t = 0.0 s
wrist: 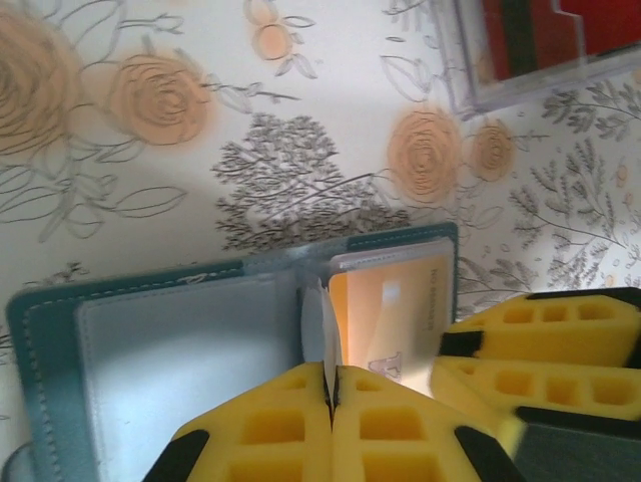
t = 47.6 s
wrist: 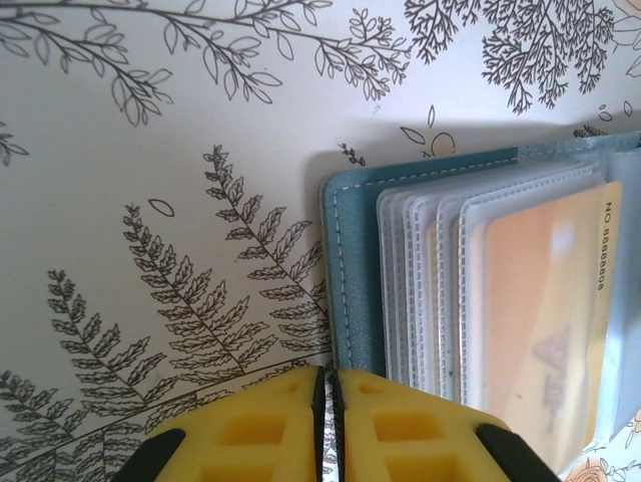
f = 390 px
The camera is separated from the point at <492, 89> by 0.101 m.
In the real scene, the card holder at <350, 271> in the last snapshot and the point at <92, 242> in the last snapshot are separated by 0.053 m, point to point.
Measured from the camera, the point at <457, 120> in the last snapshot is 0.099 m away.
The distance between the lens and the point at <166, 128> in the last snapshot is 0.074 m.
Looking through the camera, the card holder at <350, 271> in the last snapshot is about 0.089 m away.
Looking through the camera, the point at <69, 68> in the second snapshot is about 0.066 m away.
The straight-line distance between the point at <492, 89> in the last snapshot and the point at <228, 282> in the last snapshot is 0.082 m.
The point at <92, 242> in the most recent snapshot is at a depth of 0.073 m.
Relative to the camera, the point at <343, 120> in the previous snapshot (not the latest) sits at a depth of 0.147 m.
